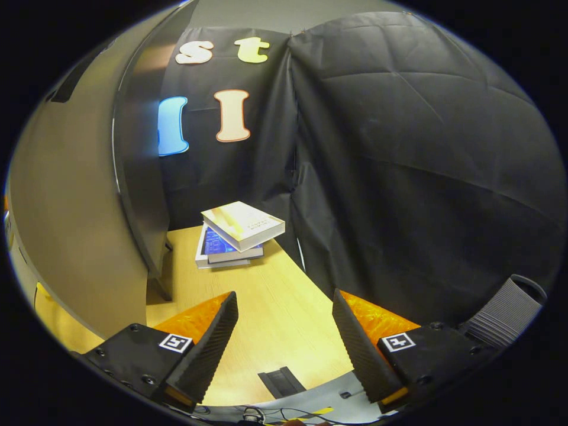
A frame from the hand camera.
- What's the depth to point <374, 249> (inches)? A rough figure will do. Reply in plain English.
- The estimated depth of point <374, 249> from the camera is 24 inches.
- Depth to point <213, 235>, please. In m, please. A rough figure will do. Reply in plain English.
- Measured from the camera, point <213, 235> is 0.55 metres away.
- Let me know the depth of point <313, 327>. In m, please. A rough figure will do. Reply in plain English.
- The depth of point <313, 327> is 0.31 metres.
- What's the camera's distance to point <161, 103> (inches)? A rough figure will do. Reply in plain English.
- Point <161, 103> lies at roughly 18 inches from the camera.
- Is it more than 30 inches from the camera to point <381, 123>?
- No.
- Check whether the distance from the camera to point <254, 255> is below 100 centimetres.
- Yes.
